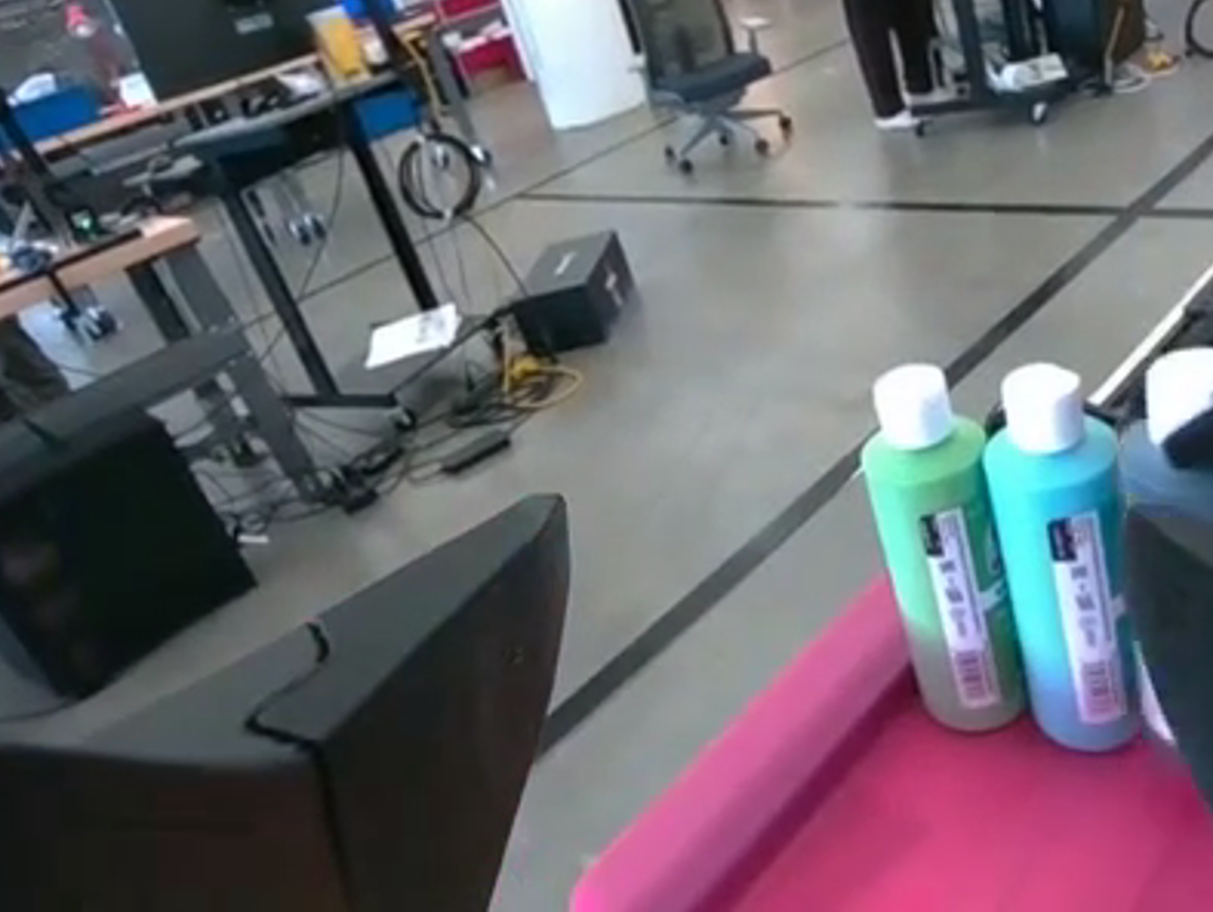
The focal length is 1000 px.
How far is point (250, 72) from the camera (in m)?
2.698
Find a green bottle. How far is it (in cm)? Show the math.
Position in the image: (934, 543)
Opposite edges: (885, 557), (994, 540)
Size in pixels = √((994 - 885)² + (557 - 540)²) = 110 px
Real size ≈ 4.4 cm
Depth = focal length × real size / size in pixels = 1000 × 4.4 / 110 = 40.0 cm
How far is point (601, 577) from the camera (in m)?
2.129
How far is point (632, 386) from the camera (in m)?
2.915
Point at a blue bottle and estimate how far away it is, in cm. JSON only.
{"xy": [1057, 553], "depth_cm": 35.9}
